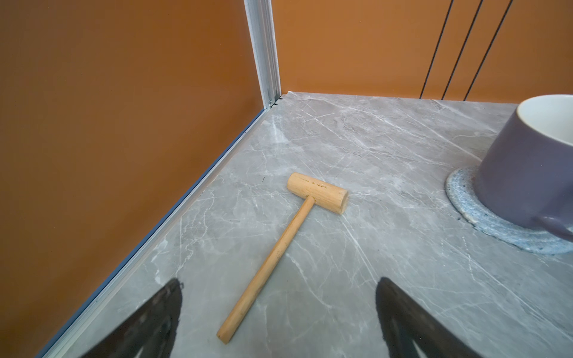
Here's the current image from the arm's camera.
Input: How far must I translate sideways so my jaws align with the wooden mallet (cm)? Format: JSON Positive means right.
Output: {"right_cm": 4.3}
Input: How far ahead along the tool axis is the wooden mallet from the TCP (cm)? Format: JSON
Output: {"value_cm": 13.8}
